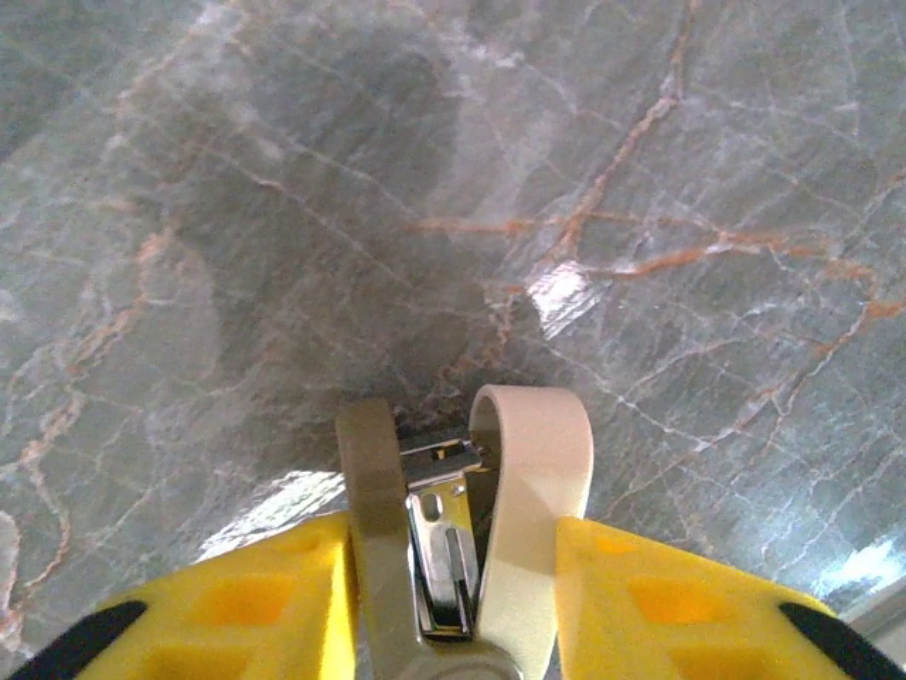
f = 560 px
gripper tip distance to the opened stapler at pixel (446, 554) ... 0.4 centimeters
